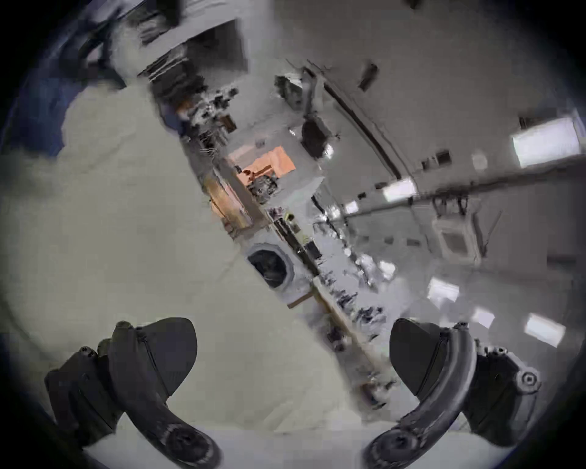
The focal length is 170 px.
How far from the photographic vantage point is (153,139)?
494 mm

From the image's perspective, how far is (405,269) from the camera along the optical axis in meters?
6.38

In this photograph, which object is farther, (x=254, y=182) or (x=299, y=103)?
(x=299, y=103)

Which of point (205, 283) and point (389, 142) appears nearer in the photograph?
point (205, 283)

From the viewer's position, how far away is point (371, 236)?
891.5 cm

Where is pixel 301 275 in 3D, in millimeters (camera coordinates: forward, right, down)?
(1412, 73, 340)

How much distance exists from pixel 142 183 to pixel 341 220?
353.05 inches

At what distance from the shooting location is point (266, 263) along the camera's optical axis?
144.8 centimetres

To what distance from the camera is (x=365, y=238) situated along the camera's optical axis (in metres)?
8.98

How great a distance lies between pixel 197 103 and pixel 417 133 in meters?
5.99

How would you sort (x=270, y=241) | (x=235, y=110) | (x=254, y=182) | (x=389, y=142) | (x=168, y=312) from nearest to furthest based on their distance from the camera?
(x=168, y=312) → (x=270, y=241) → (x=254, y=182) → (x=389, y=142) → (x=235, y=110)

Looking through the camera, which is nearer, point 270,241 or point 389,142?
point 270,241

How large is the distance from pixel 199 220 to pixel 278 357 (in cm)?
56.5

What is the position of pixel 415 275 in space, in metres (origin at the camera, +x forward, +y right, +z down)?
(5.764, 4.952, 1.653)

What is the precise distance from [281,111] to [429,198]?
5636mm

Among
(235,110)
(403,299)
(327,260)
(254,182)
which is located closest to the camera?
(254,182)

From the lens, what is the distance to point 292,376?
0.42m

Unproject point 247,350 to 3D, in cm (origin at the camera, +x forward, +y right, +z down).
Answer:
(37.0, -11.7, 29.4)

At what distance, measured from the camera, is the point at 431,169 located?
3644mm

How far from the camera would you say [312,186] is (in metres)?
6.99

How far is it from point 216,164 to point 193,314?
65.69 inches

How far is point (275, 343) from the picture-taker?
1.673ft

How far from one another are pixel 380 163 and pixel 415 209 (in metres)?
2.25
